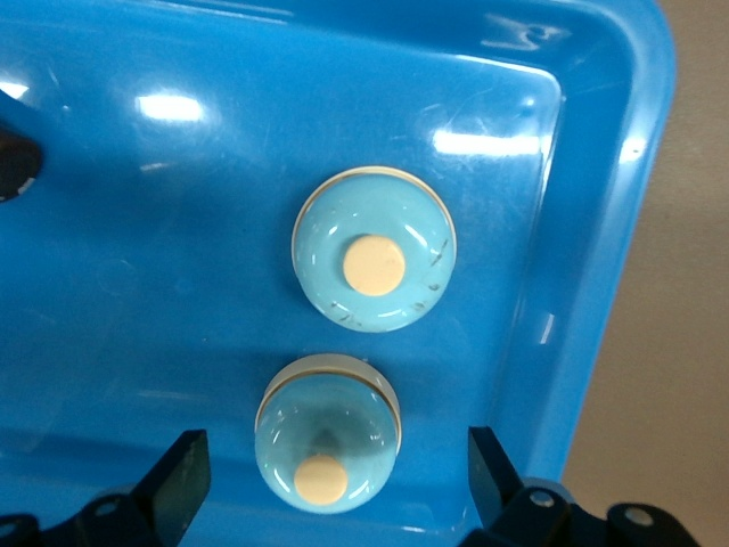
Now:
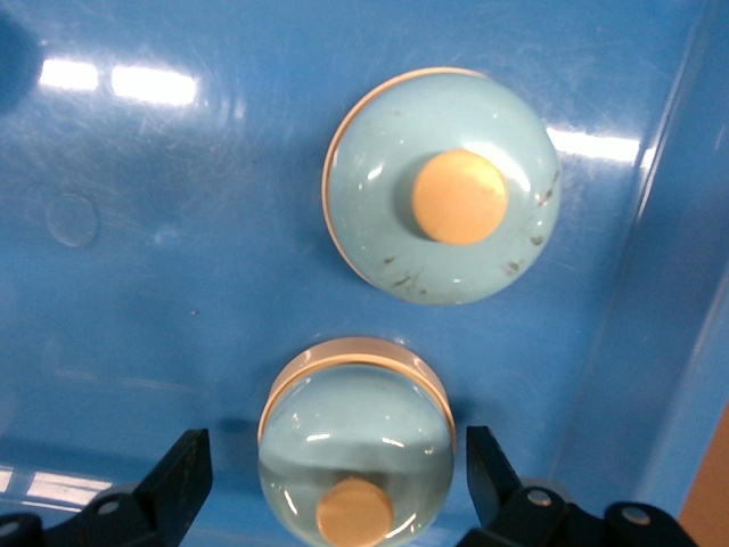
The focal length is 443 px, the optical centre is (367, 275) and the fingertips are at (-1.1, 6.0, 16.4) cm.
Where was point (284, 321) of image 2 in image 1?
[272, 343]
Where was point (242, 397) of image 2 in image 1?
[243, 401]
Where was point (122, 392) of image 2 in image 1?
[154, 401]
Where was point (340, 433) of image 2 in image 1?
[309, 424]
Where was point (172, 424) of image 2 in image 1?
[192, 423]
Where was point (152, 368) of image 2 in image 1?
[176, 382]
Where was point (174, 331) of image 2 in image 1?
[191, 353]
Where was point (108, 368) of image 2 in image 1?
[144, 384]
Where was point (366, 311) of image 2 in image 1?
[330, 334]
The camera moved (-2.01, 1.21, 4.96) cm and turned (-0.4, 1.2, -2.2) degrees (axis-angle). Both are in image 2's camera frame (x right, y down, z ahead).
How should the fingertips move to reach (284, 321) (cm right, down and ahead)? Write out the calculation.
Match in image 1: (272, 343)
Lens distortion: small
Corrected for the turn = (272, 343) rotated by (0.4, -1.2, 2.2) degrees = (260, 336)
Shift in x = 260 - 284 = -24 px
Pixels from centre = 260 - 367 = -107 px
Depth = (focal length * move right - pixels from centre * move ahead) / shift = (443 * (-2.01) - (-107) * 4.96) / (-24) = (-890.43 - (-530.72)) / (-24) = -359.71 / (-24) = 15.0 cm
Right of the camera = (x - centre x) * depth / focal length = (284 - 367) * 15.0 / 443 = -2.8 cm
Down from the camera = (y - centre y) * depth / focal length = (321 - 275) * 15.0 / 443 = 1.6 cm
Offset = (right, down, depth) - fingertips = (-2.8, 1.6, 15.0) - (-1.1, 6.0, 16.4) = (-1.7, -4.4, -1.4) cm
Between the fingers? no
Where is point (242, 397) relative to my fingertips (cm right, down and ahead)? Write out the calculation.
Match in image 1: (243, 401)
Lens distortion: small
Corrected for the turn = (243, 401) rotated by (0.4, -1.2, 2.2) degrees = (228, 393)
Shift in x = 228 - 242 = -14 px
Pixels from centre = 228 - 367 = -139 px
Depth = (focal length * move right - pixels from centre * move ahead) / shift = (443 * (-2.01) - (-139) * 4.96) / (-14) = (-890.43 - (-689.44)) / (-14) = -200.99 / (-14) = 14.4 cm
Right of the camera = (x - centre x) * depth / focal length = (242 - 367) * 14.4 / 443 = -4.1 cm
Down from the camera = (y - centre y) * depth / focal length = (397 - 275) * 14.4 / 443 = 4.0 cm
Offset = (right, down, depth) - fingertips = (-4.1, 4.0, 14.4) - (-1.1, 6.0, 16.4) = (-3.0, -2.0, -2.0) cm
Between the fingers? no
